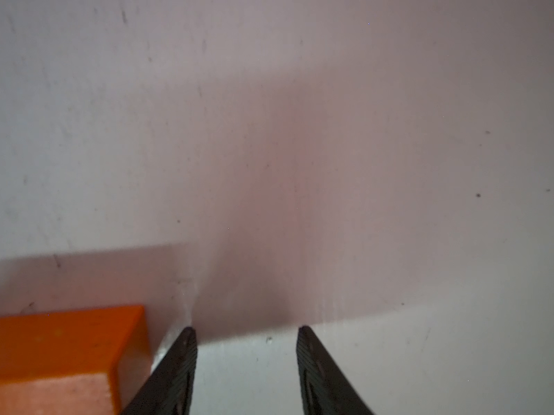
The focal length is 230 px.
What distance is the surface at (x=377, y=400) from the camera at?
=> The depth of the surface at (x=377, y=400) is 0.126 m.
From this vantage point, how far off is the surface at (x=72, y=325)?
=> In camera coordinates, the surface at (x=72, y=325) has a depth of 0.071 m.
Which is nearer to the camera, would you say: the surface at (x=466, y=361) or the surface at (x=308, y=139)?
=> Comparing the surface at (x=466, y=361) and the surface at (x=308, y=139), the smaller distance from the camera belongs to the surface at (x=308, y=139).
